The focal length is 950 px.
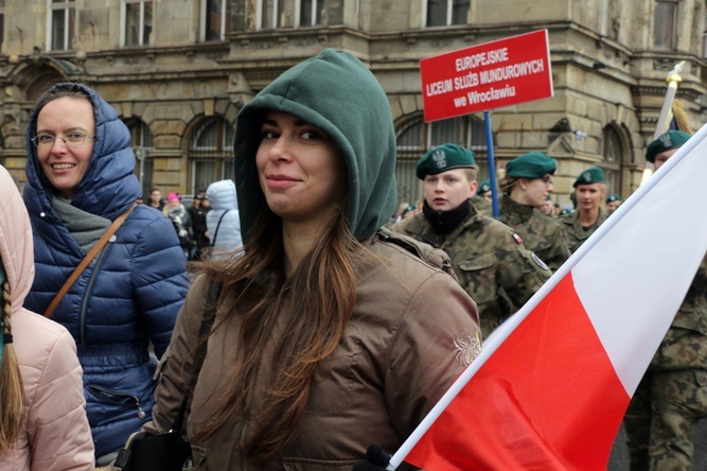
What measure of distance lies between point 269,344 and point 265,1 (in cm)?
2223

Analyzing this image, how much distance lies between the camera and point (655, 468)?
5.20 metres

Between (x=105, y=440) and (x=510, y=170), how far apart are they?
4607 millimetres

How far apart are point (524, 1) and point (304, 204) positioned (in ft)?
64.7

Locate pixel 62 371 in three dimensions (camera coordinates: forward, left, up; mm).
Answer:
(2560, 790, -369)

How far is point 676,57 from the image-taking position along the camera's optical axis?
24.2 m

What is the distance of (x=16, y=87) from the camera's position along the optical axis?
1077 inches

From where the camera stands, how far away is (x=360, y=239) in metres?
2.08

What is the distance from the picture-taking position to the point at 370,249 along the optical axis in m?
2.05

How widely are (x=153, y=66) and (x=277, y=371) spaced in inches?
969

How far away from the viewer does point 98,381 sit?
132 inches

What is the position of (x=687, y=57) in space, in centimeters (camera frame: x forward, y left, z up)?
(2489, -870, 463)

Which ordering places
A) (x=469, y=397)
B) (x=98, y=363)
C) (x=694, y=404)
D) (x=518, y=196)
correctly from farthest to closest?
(x=518, y=196) → (x=694, y=404) → (x=98, y=363) → (x=469, y=397)

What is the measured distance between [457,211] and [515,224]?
71.0 inches

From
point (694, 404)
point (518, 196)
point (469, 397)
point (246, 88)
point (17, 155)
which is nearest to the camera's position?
point (469, 397)

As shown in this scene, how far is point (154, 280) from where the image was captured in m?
3.44

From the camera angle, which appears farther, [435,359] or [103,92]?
[103,92]

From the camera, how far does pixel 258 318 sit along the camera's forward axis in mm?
2085

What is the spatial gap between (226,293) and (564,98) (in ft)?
62.1

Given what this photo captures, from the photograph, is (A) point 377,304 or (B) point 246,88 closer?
(A) point 377,304

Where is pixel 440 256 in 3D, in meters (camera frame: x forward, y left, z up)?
(2.12, -0.19, -0.05)

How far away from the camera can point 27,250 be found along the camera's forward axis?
2662 millimetres

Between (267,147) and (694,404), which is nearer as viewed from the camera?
(267,147)
